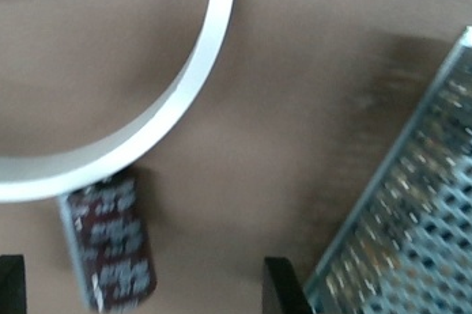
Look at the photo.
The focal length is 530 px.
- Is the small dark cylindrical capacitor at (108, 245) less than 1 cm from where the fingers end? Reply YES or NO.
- NO
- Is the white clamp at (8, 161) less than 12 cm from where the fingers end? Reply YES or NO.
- YES
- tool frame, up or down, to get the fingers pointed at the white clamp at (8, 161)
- up
